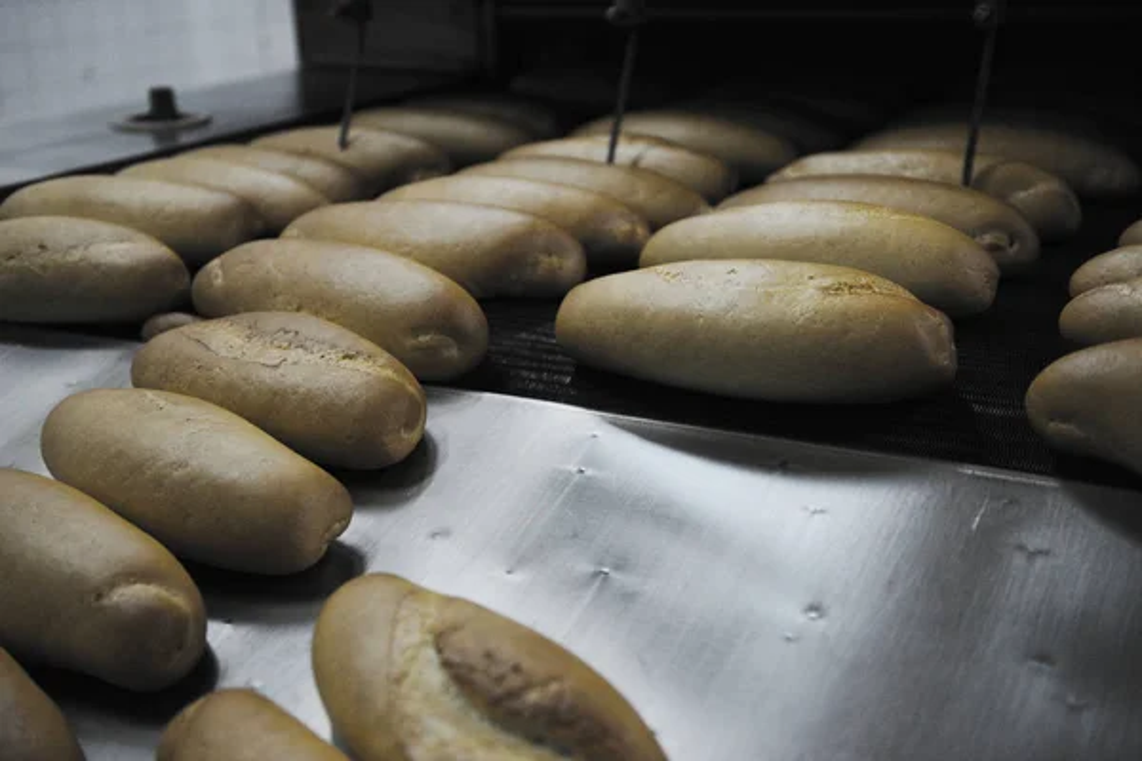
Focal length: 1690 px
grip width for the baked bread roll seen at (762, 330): 0.3 feet
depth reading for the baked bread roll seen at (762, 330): 3.6 feet
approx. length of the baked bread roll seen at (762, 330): 0.9 feet
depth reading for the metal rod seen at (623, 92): 5.0 feet
